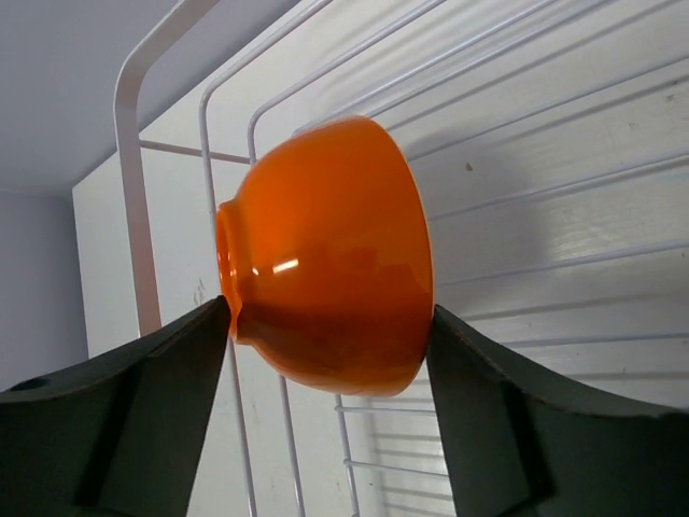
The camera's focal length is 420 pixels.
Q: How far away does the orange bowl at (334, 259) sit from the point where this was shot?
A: 12.5 cm
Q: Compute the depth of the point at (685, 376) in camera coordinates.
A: 15.5 cm
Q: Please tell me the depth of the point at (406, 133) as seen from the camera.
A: 22.6 cm
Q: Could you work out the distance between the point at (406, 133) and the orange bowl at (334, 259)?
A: 12.7 cm
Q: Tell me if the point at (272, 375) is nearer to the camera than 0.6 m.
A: Yes
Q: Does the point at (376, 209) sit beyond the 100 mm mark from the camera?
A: Yes
